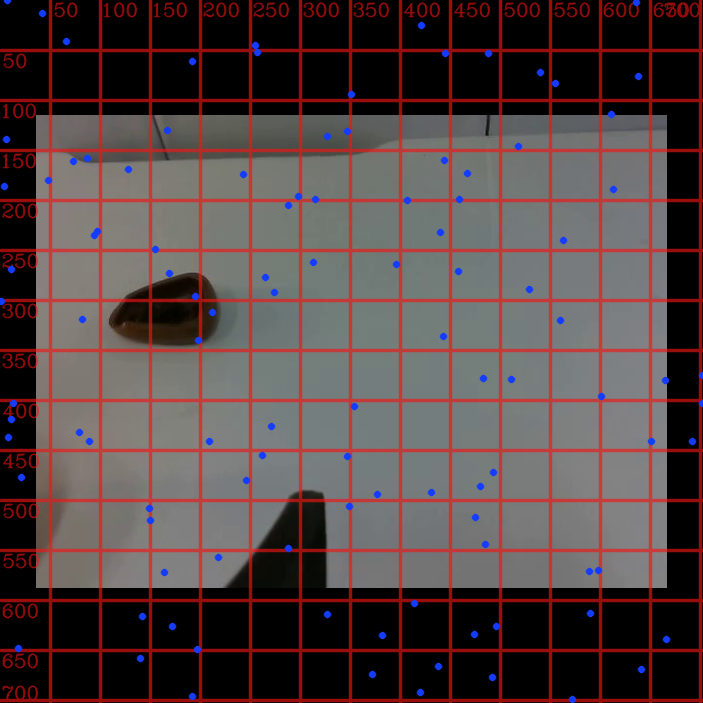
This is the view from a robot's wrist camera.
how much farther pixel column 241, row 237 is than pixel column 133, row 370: 10.9 cm.
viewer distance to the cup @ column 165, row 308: 55.6 cm.
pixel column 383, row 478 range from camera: 43.7 cm.
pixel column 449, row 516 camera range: 41.4 cm.
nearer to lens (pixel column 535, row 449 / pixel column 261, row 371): Pixel column 535, row 449.
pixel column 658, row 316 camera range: 51.7 cm.
